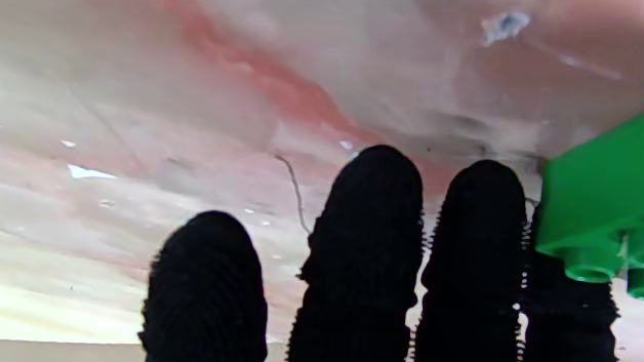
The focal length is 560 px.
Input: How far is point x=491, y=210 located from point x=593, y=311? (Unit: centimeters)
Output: 3.3 cm.
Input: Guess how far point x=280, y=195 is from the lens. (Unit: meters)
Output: 0.166 m.
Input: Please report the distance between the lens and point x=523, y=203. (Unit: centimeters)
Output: 10.5 cm.
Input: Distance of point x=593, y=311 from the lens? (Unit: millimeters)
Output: 108 mm.
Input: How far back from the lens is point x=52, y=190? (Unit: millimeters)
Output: 211 mm.
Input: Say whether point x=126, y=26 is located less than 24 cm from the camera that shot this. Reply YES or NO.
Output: YES.
